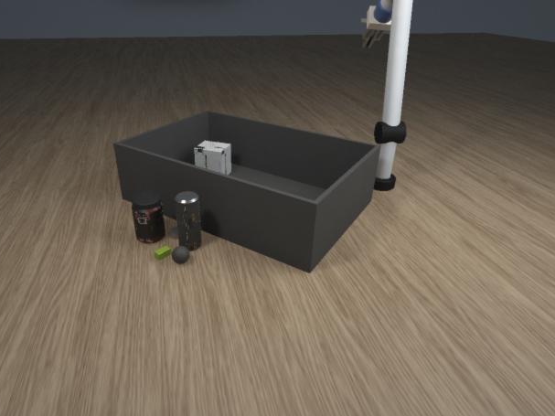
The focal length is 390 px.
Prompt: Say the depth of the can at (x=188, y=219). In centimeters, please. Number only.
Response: 86.1

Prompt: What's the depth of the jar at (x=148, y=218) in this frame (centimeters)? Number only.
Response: 88.6

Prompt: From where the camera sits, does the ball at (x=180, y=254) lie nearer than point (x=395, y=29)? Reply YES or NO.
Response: YES

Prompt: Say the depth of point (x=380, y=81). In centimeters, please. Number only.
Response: 266.4

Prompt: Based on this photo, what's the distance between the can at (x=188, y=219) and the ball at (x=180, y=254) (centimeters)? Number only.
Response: 7.8

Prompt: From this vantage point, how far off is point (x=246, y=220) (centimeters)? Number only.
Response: 89.3

